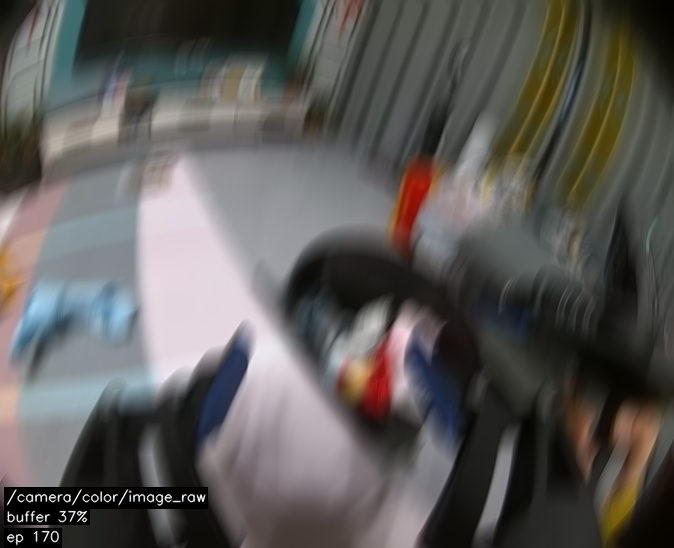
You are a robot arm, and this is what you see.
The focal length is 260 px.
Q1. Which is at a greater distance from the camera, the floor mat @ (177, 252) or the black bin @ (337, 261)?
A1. The black bin.

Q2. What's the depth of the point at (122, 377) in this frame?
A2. 13 cm.

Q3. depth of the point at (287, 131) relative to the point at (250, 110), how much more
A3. 43 cm.

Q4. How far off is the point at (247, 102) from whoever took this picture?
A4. 151 cm.

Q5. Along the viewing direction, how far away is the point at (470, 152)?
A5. 133 cm.

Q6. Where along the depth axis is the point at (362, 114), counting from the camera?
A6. 214 cm.

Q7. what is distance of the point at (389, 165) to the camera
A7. 208 cm.

